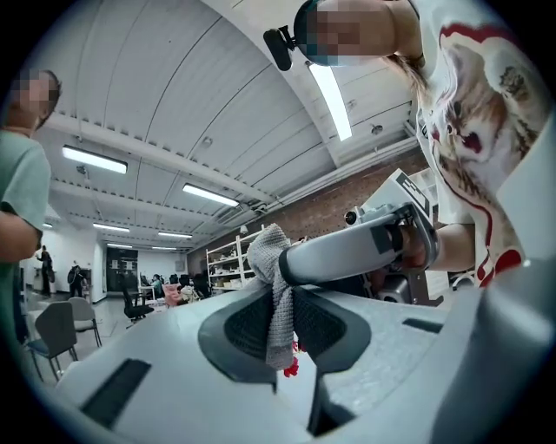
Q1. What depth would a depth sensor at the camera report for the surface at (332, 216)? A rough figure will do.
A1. 2.8 metres

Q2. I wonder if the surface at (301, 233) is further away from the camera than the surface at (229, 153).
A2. yes

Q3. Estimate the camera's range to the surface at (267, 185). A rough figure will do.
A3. 3.4 metres

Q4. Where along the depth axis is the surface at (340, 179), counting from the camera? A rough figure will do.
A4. 2.7 metres

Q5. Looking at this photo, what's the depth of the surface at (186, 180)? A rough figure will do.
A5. 2.3 metres

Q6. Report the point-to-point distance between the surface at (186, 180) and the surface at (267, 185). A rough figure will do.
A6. 1.9 metres

